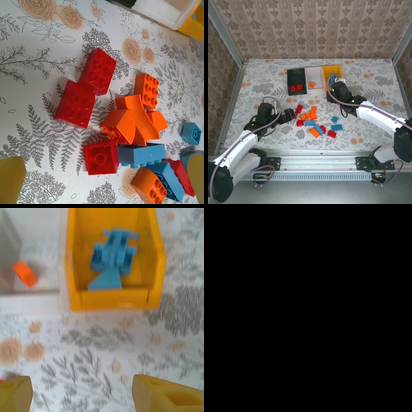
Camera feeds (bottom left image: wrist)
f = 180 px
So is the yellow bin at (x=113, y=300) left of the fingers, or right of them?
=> Right
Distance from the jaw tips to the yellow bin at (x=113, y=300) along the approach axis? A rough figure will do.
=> 0.15 metres
